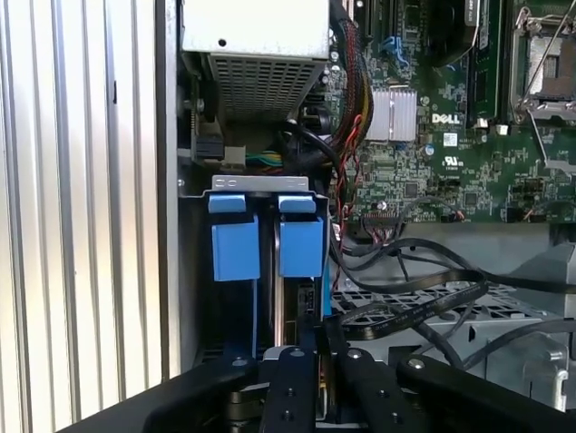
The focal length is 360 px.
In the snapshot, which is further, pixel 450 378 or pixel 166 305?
pixel 166 305

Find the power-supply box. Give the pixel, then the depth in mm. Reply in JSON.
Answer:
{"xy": [257, 38], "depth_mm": 151}

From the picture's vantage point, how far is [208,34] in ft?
0.484

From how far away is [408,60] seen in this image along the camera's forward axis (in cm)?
30.8

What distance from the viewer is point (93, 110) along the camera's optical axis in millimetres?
295

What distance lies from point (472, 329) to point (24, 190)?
358 millimetres

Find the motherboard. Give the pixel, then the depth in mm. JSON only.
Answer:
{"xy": [434, 134], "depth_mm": 317}

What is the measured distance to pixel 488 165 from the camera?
0.328 m

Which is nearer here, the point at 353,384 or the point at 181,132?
the point at 353,384

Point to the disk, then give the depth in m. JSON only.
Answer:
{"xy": [291, 302], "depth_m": 0.174}

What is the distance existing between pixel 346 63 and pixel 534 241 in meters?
0.267

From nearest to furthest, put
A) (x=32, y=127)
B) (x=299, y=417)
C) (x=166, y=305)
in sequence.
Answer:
(x=299, y=417), (x=166, y=305), (x=32, y=127)

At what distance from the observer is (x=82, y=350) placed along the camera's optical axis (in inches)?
11.86

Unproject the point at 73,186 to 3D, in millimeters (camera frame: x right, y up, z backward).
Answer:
(-178, 25, -295)

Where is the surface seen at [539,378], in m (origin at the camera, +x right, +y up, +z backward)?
(0.142, -0.092, -0.200)

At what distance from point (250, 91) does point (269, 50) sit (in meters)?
0.053

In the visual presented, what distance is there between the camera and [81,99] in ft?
0.960

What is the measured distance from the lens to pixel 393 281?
1.055 feet

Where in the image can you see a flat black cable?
(412,306)

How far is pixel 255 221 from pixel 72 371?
0.251 meters

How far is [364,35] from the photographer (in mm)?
300

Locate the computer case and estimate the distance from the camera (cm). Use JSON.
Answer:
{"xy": [170, 180], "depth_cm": 14.7}
